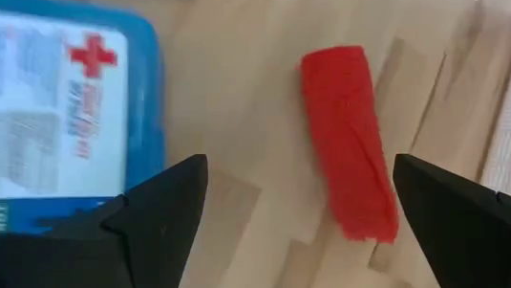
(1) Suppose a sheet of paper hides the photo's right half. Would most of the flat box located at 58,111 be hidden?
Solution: No
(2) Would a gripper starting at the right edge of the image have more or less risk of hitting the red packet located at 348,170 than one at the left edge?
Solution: More
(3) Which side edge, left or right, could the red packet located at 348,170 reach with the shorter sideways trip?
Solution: Right
